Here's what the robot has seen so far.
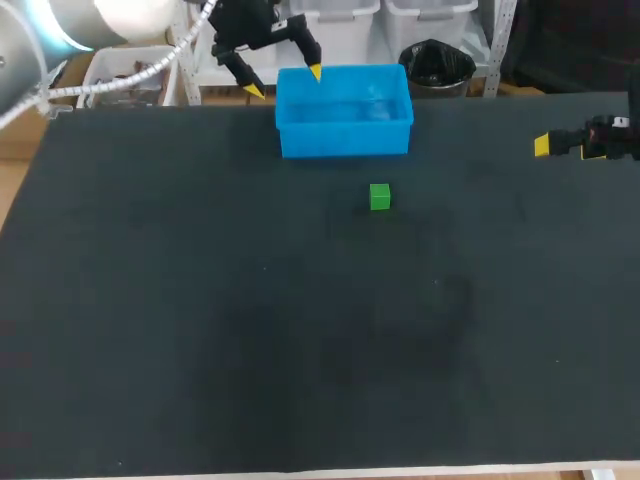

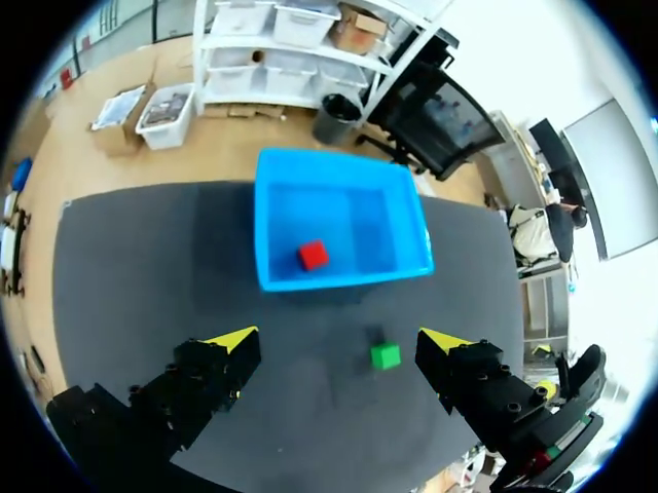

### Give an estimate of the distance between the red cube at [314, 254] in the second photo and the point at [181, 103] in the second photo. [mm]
approximately 1371 mm

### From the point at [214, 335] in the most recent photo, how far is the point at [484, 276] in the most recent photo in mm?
approximately 569 mm

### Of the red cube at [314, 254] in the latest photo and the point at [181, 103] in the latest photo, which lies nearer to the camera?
the red cube at [314, 254] in the latest photo

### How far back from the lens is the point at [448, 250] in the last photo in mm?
approximately 414 mm

